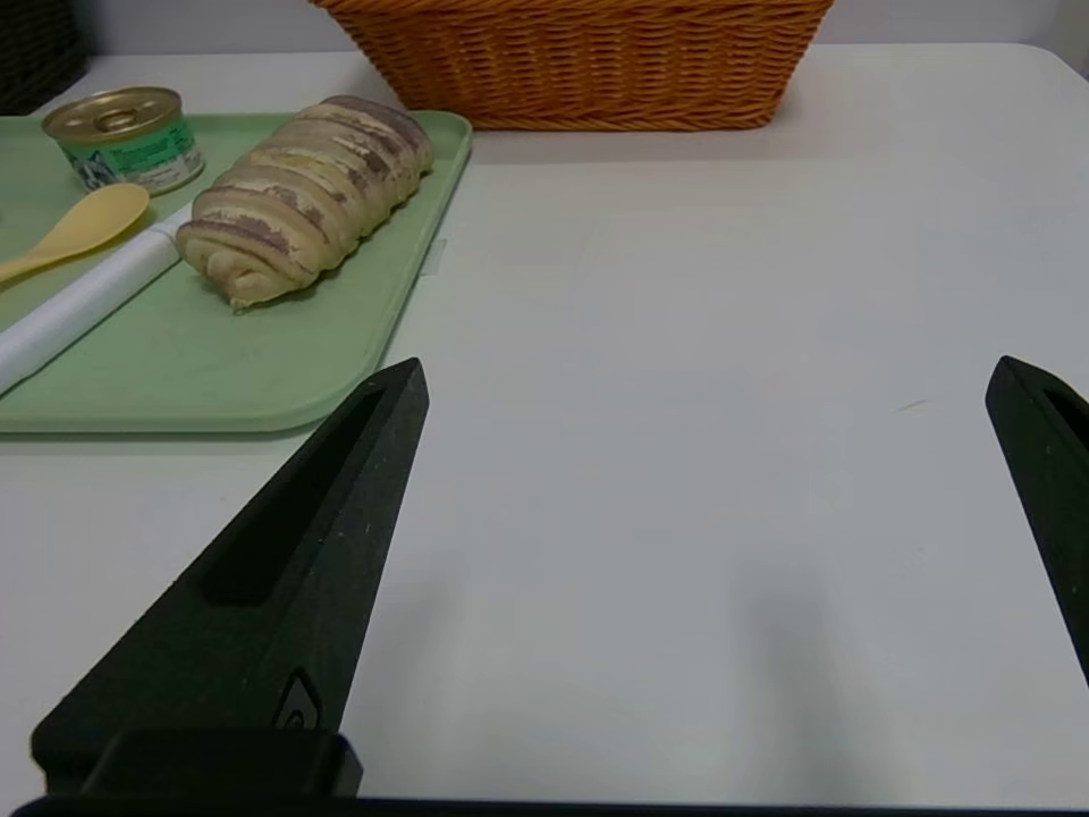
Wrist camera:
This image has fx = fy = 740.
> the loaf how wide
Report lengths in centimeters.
6.6 cm.
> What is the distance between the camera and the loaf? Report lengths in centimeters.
30.9 cm.
